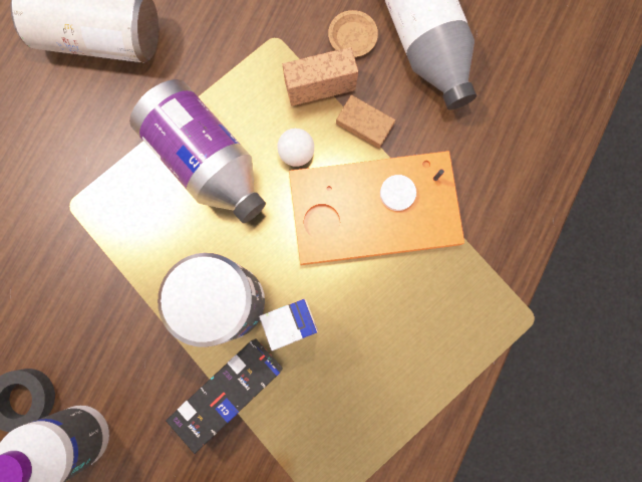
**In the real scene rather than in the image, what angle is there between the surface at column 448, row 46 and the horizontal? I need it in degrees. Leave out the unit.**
30

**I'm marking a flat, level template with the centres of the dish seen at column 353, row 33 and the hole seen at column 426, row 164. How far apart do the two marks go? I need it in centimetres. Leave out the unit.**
16.0

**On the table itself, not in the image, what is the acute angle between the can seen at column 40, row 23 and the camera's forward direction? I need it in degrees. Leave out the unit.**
84

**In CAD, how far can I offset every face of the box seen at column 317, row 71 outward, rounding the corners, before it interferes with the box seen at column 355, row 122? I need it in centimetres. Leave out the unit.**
0.9

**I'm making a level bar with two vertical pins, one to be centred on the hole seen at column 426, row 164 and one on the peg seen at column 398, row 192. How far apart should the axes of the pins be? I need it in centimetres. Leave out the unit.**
4.3

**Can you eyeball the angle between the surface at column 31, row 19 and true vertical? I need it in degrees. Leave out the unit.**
53

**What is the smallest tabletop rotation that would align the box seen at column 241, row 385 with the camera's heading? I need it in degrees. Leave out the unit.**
45

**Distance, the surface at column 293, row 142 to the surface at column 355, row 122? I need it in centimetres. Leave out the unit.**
7.2

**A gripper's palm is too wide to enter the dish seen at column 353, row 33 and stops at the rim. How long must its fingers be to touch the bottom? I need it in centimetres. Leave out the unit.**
0.6

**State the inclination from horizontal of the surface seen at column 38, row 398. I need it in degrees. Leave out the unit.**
0

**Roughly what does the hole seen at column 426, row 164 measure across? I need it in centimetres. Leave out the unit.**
0.8

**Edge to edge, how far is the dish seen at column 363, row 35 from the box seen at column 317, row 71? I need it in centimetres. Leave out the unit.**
0.8

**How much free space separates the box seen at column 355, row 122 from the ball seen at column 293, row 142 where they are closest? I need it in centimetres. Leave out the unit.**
3.2

